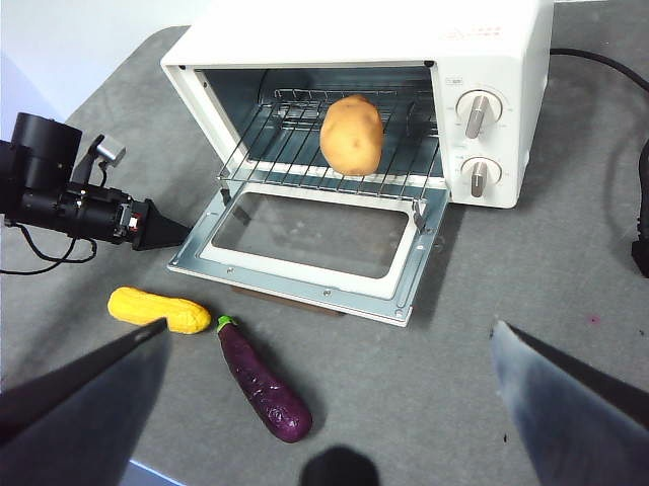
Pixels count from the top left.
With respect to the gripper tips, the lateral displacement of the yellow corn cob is 22.2 cm to the left.
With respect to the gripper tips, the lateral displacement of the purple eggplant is 4.5 cm to the left.
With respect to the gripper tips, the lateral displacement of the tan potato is 2.0 cm to the right.
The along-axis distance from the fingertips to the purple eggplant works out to 20.2 cm.
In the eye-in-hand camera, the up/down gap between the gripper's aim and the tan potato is 1.7 cm up.
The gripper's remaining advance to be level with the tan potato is 33.1 cm.
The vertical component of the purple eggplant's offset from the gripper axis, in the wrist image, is 20.7 cm down.
